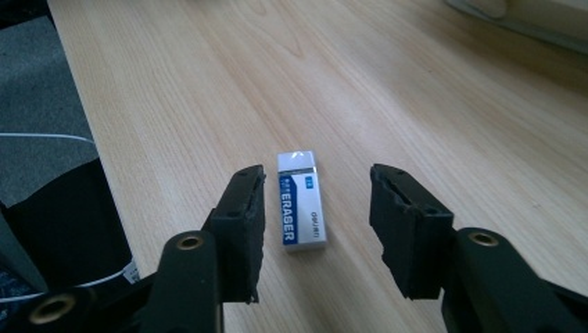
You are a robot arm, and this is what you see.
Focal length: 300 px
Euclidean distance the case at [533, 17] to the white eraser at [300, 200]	15.9 cm.
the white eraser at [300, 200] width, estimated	1.7 cm.
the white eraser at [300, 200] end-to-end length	4.2 cm.
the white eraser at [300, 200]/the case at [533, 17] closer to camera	The white eraser.
